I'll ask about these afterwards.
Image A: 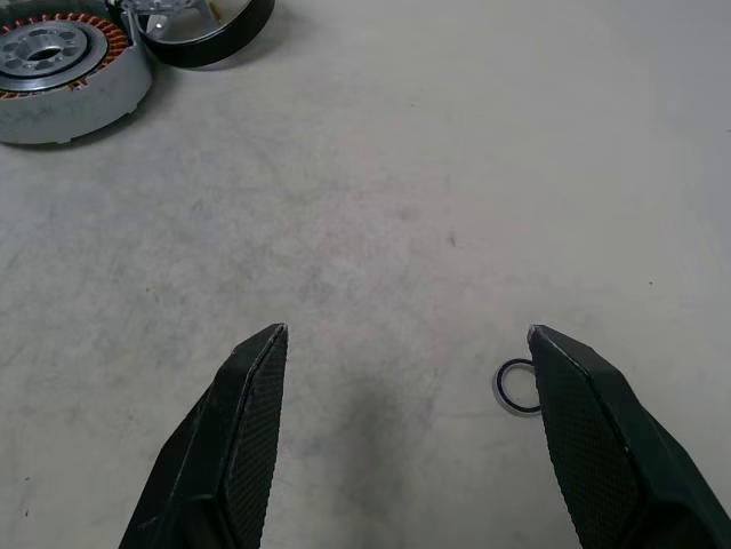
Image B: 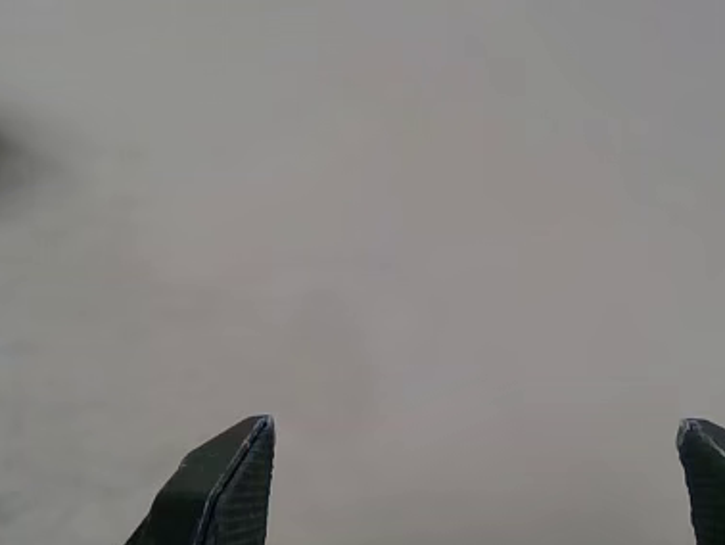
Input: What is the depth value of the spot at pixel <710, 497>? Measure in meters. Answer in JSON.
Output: {"estimate_m": 0.092}
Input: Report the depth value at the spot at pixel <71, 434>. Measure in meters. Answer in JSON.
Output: {"estimate_m": 0.191}
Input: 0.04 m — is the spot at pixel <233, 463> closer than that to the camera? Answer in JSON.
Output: {"estimate": false}
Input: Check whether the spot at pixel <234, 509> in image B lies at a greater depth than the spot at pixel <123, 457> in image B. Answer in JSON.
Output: {"estimate": false}
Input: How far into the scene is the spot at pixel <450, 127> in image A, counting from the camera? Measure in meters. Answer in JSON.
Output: {"estimate_m": 0.204}
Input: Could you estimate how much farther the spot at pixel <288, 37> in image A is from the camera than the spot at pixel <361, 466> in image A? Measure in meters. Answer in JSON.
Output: {"estimate_m": 0.121}
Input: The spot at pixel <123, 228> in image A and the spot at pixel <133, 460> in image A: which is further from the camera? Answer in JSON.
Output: {"estimate": "spot at pixel <123, 228> in image A"}
